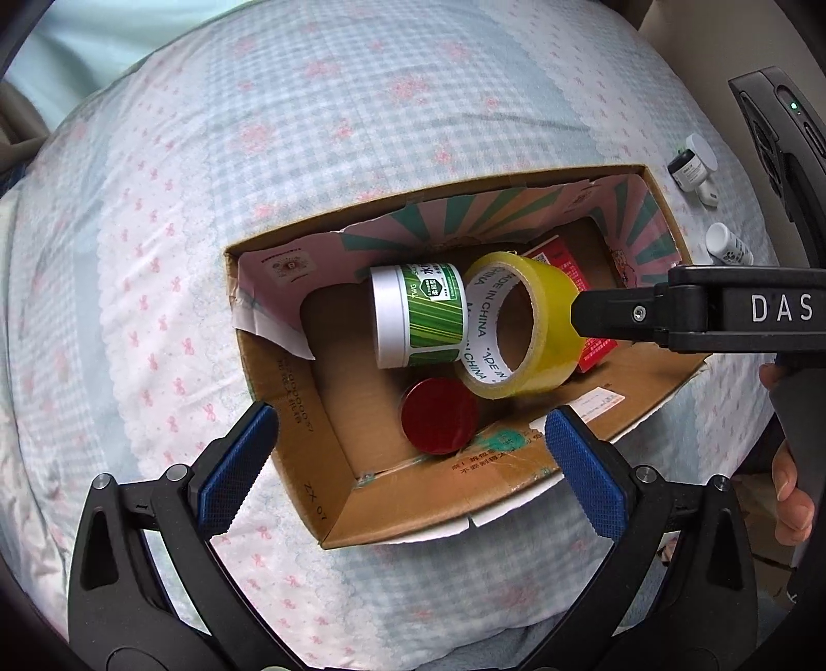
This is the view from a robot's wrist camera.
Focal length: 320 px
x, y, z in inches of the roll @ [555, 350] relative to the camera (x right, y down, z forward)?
[3.3, 0.8, 6.8]
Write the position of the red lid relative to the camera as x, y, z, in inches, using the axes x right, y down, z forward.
[0.7, 2.5, 7.9]
